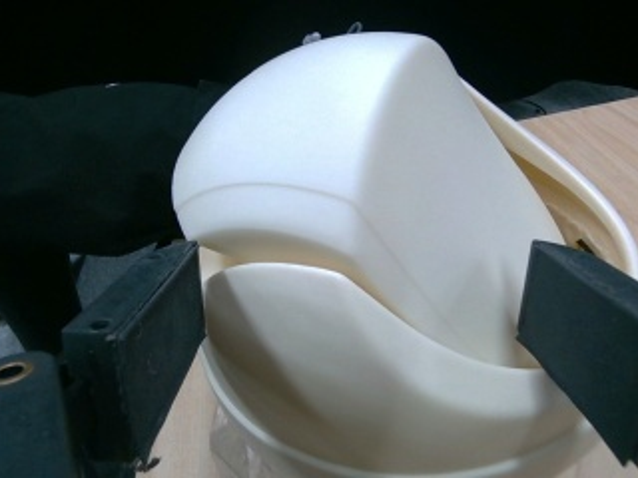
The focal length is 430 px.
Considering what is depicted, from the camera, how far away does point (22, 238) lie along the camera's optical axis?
11.14 inches

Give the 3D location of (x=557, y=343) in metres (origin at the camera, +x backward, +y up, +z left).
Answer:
(-0.084, -0.021, -0.047)

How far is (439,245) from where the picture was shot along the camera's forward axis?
10.8 centimetres

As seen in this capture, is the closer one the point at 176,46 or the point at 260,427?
the point at 260,427

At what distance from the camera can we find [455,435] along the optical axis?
0.084 metres

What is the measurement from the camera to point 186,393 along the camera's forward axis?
26.6cm

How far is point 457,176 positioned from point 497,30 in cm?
145.0

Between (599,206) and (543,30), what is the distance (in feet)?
5.024

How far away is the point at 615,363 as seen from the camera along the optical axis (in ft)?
0.231

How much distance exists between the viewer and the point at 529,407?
0.086 meters

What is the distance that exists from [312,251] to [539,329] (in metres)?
0.051

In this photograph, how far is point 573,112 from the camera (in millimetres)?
459

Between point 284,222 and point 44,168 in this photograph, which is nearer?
point 284,222

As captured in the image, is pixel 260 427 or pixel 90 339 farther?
pixel 260 427

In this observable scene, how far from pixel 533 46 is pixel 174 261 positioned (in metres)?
1.627

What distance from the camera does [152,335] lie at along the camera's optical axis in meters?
0.071

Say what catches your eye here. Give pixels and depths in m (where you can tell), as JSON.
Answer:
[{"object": "cream bowl", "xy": [593, 230], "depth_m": 0.135}, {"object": "dome", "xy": [353, 180]}]

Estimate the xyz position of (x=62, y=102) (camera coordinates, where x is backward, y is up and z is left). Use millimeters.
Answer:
(-282, 89, 166)
